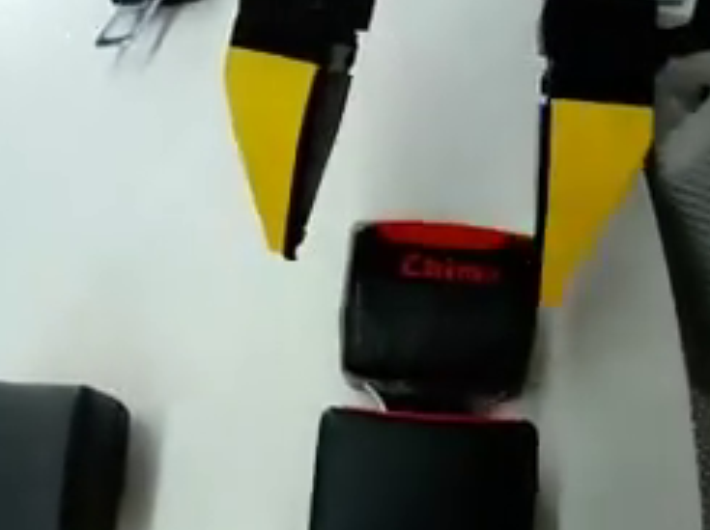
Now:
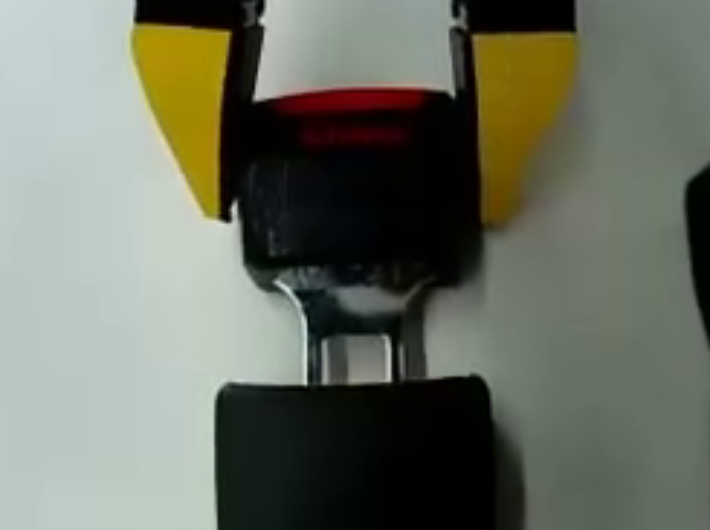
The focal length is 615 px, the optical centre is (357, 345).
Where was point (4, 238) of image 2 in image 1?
out of view
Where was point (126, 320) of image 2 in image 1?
out of view
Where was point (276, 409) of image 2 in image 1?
moved
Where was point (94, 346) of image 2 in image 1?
out of view
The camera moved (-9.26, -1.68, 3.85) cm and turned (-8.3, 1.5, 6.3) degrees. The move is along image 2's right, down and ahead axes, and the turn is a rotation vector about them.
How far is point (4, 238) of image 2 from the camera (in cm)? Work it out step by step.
Match in image 1: out of view, so can't triangulate
Depth ≈ 15.7 cm
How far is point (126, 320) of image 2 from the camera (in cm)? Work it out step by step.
Match in image 1: out of view, so can't triangulate
Depth ≈ 14.8 cm
